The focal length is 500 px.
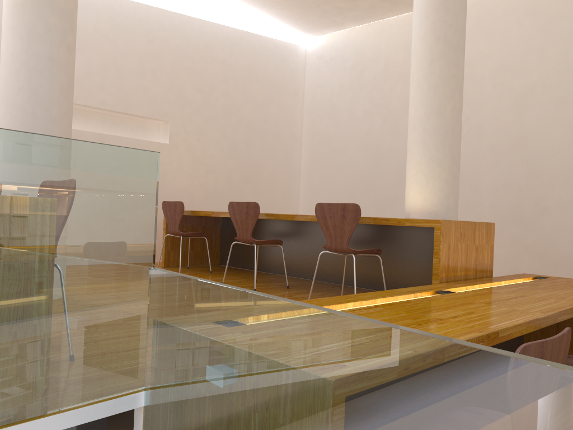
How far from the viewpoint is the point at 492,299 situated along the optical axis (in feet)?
7.84

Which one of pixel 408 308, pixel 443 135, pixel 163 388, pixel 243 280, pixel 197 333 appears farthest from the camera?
pixel 243 280

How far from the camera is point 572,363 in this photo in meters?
2.14

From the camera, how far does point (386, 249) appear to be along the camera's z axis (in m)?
4.11

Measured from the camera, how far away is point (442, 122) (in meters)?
3.92

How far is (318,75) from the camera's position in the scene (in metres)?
7.18

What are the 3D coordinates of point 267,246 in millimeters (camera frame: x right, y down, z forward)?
(-194, 328, 5142)

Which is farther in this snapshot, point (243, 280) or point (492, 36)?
point (492, 36)

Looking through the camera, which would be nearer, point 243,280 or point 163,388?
point 163,388

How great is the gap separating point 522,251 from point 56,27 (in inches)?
181

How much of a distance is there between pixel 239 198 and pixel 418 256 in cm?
319

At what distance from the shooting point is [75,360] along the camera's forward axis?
143 centimetres

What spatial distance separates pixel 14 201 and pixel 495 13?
5463mm

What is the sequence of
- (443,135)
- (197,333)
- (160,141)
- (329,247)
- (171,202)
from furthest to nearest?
(160,141) > (171,202) > (443,135) > (329,247) > (197,333)

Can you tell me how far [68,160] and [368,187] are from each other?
5349 millimetres

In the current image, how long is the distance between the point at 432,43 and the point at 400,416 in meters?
3.68

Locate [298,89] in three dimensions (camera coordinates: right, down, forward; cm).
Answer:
(18, -183, 728)

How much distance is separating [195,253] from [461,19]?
3467mm

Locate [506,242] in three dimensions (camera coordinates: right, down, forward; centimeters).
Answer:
(230, 29, 519)

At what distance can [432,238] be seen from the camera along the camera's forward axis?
381 centimetres

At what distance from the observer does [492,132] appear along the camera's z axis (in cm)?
533

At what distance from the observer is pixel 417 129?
4.00 meters

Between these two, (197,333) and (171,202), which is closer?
(197,333)
